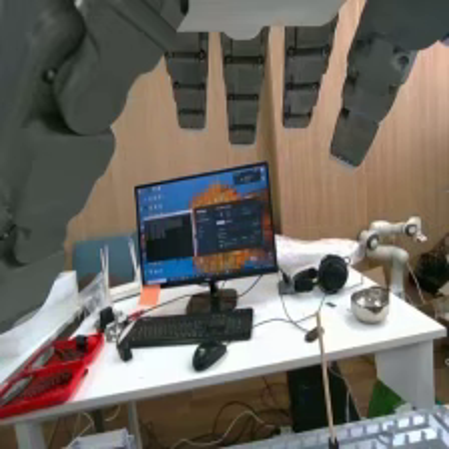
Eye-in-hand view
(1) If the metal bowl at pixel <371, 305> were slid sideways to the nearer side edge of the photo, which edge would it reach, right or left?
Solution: Right.
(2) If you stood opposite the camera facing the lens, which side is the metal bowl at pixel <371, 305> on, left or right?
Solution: Left.
